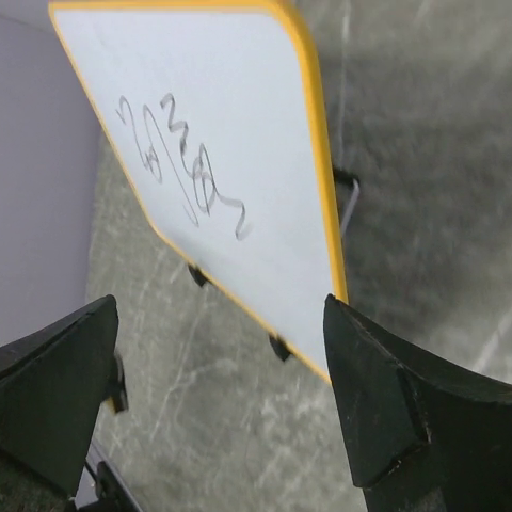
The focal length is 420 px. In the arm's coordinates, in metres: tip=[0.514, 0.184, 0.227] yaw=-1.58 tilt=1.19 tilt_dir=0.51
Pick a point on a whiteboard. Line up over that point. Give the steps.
Whiteboard: at (205, 91)
Where the gripper would land: (474, 293)
Error right in the image ≈ -0.068 m
Error up in the image ≈ 0.114 m
Image right, in the arm's axes = (cos(yaw), sin(yaw)) = (cos(-1.58), sin(-1.58)) = (-0.009, -1.000)
Image up, in the arm's axes = (-sin(yaw), cos(yaw)) = (1.000, -0.009)
Move = error right * image right + error up * image up = -0.068 * (-0.009, -1.000) + 0.114 * (1.000, -0.009) = (0.115, 0.067) m
Goal = tip + move = (0.514, 0.184) + (0.115, 0.067) = (0.629, 0.251) m
Distance to move = sqrt(0.115^2 + 0.067^2) = 0.133 m
Lined up before moving (within 0.02 m)? 0.133 >= 0.02, so no
